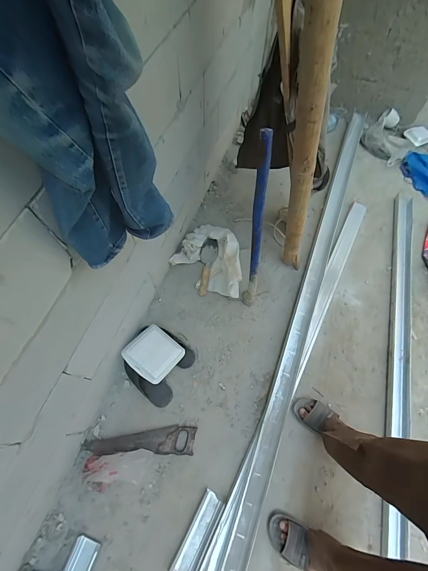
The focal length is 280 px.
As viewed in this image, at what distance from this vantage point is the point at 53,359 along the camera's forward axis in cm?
72.3

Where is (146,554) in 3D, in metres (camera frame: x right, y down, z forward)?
(-0.225, 0.894, 0.928)

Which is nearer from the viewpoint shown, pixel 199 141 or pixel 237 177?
pixel 199 141

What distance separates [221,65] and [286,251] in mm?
854

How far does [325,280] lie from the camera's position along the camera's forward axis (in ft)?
4.319

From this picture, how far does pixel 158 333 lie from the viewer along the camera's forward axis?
3.702 ft

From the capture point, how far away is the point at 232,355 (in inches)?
47.09

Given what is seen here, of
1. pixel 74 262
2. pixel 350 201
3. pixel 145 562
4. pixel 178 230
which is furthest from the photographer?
pixel 350 201

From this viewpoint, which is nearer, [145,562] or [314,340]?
[145,562]

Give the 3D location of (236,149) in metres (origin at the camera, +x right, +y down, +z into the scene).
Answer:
(0.136, -0.822, 1.690)

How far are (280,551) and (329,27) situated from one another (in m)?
1.441

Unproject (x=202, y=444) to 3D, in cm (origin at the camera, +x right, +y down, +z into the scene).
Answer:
(-4.3, 59.7, 105.0)

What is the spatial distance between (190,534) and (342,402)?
732 mm

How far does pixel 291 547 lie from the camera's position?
2.990ft

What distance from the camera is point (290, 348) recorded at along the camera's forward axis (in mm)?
1169

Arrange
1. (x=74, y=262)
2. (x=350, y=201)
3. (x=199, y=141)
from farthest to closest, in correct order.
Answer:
(x=350, y=201), (x=199, y=141), (x=74, y=262)

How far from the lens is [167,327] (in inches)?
48.88

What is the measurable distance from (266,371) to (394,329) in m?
0.630

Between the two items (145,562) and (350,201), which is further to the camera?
(350,201)

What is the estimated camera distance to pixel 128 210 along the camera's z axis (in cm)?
52.6

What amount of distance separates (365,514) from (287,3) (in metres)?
1.549

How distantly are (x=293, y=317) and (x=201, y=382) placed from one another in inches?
18.90

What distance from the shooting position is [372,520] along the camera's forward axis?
956 mm
